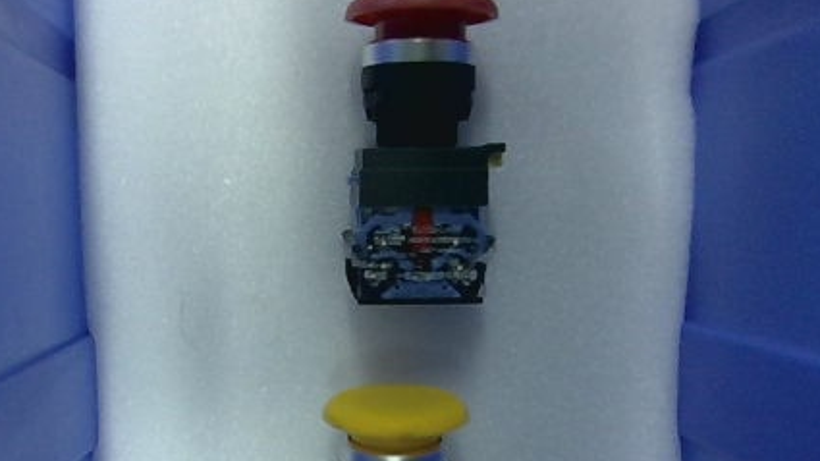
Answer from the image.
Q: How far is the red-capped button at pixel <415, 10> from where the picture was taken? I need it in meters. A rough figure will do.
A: About 0.22 m.
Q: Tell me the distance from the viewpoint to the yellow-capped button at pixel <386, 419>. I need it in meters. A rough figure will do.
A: 0.24 m.
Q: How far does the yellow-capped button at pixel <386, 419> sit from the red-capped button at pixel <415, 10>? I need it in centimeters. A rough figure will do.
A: Roughly 10 cm in a straight line.
